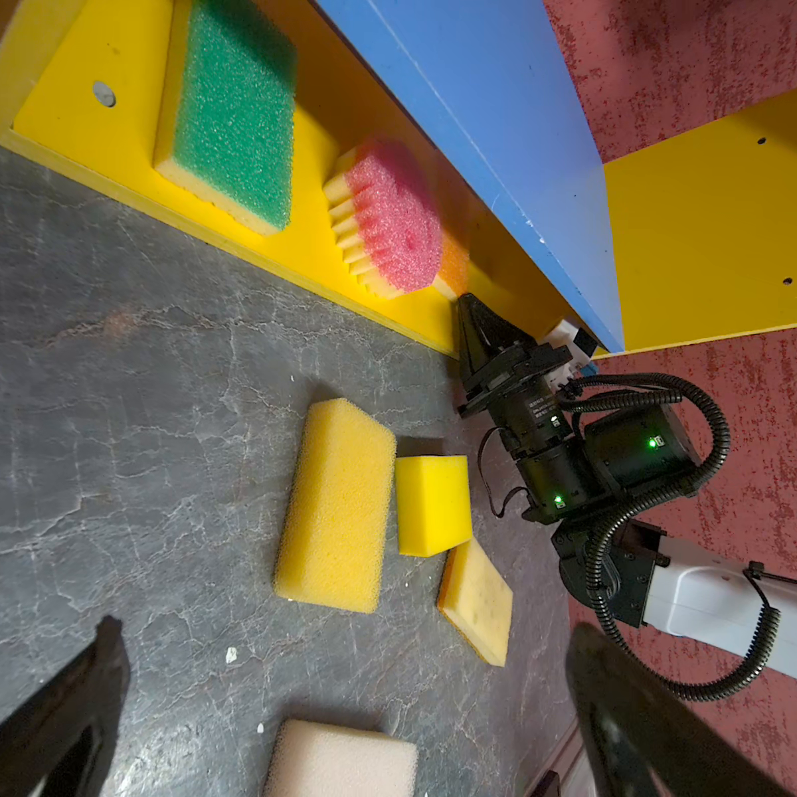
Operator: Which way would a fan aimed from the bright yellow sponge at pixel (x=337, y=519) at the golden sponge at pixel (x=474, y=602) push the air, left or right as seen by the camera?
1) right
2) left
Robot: 1
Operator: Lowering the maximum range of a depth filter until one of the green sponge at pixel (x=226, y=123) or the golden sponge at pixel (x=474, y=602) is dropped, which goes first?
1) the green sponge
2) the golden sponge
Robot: 2
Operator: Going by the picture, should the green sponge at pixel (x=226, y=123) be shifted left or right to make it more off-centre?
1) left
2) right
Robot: 1
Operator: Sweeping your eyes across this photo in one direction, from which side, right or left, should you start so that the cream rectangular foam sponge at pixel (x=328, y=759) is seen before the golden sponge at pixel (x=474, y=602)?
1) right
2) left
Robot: 2
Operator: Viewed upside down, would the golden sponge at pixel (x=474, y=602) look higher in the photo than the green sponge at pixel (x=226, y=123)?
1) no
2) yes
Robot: 2
